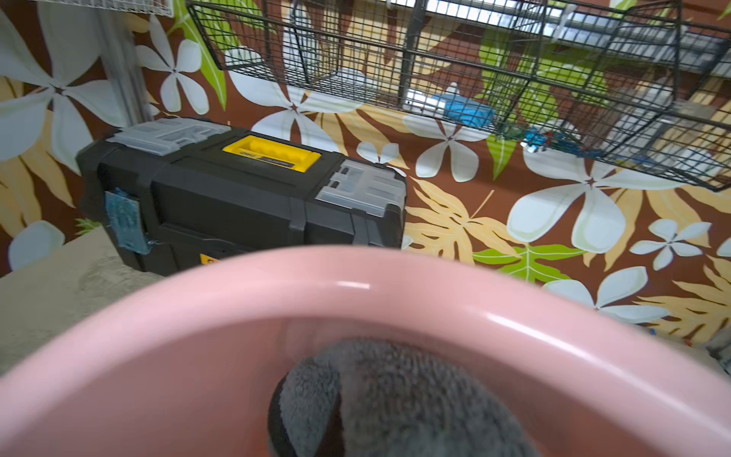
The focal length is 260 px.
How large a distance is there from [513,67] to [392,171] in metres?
0.210

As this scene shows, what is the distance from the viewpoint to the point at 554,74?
1.142ft

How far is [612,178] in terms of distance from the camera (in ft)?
1.315

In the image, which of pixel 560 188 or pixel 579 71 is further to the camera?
pixel 560 188

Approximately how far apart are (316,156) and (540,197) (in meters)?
0.380

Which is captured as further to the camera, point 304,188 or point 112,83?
point 112,83

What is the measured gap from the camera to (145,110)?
0.505m

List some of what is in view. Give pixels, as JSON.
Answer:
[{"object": "cloth", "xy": [395, 395]}]

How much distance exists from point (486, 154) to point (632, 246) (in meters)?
0.303

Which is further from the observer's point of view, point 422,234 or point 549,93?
point 422,234

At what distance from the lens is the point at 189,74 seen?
1.518 feet

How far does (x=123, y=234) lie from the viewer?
0.323m

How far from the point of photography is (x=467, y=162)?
0.436m

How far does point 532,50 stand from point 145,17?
1.995 feet

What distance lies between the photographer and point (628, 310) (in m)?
0.508

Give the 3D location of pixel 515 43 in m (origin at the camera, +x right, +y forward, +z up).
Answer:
(0.201, 0.339, 0.228)

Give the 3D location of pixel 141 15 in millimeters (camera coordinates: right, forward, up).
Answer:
(-375, 429, 333)

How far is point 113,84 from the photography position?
46.5 cm
